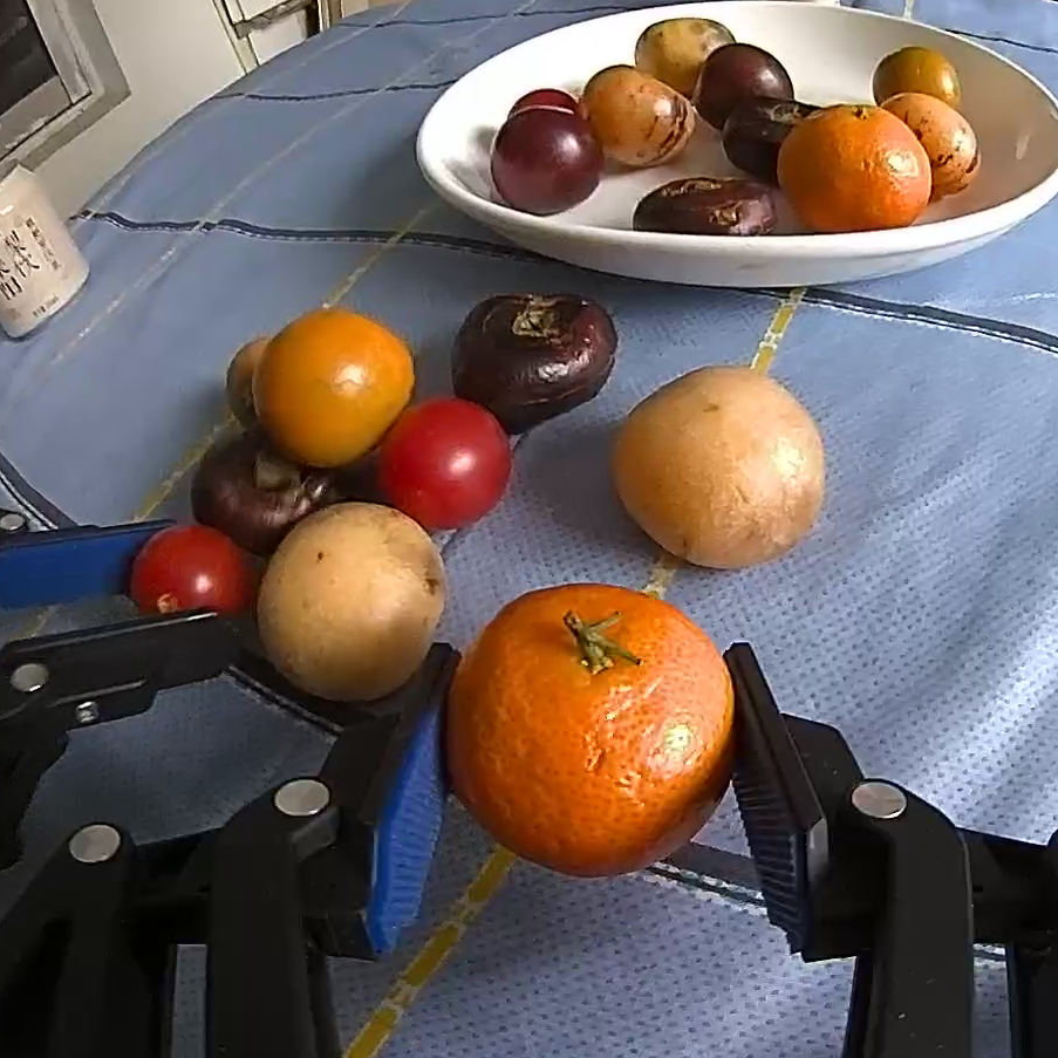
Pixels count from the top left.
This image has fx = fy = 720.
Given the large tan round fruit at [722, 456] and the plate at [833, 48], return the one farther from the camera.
The plate
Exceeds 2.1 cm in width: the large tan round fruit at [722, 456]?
Yes
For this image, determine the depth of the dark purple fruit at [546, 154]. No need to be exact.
0.23 m
